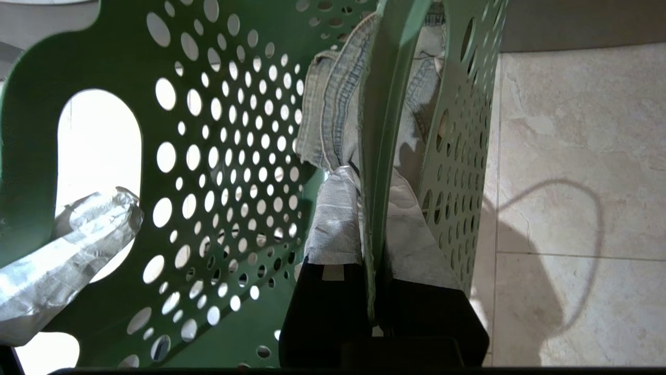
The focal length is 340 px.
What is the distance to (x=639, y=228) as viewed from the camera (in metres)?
0.602

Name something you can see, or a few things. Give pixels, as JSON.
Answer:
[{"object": "green perforated basket", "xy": [218, 172]}]

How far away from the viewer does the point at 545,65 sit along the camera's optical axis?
630 millimetres

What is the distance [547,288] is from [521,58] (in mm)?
445

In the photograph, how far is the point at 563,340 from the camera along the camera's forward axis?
0.631 metres

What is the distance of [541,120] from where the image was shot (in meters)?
0.634

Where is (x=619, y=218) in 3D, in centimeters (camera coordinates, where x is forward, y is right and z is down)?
(60.9, 52.9, 5.6)

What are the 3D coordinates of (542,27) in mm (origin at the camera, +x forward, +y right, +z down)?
(520, 331, -251)

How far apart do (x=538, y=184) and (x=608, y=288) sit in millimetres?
228

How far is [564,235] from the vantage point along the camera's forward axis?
63.0 cm

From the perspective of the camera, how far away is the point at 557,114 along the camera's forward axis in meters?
0.627

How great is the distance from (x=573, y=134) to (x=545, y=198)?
0.422 ft

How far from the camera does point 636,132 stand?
599 mm

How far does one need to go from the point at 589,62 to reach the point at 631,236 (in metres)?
0.329

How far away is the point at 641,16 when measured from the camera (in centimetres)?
47.1
